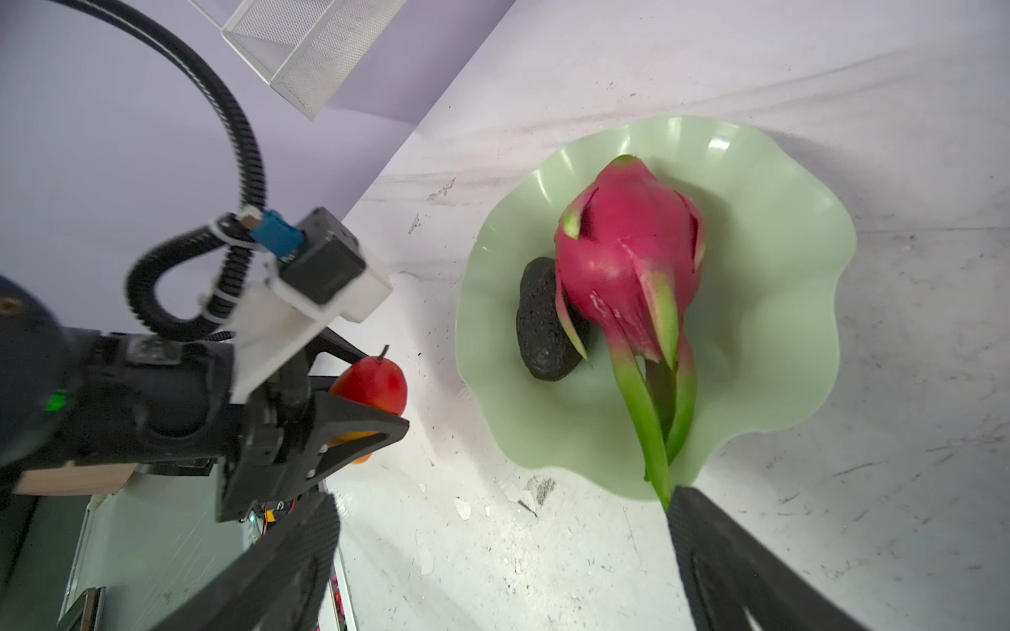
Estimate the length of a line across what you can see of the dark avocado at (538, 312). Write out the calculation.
True size ≈ 8.6 cm
Endpoints: (526, 266), (557, 379)
Apparent size = √((557 − 526)² + (379 − 266)²) = 117 px
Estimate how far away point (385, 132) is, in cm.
59.4
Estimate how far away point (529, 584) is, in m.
0.228
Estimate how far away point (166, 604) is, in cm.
42.7
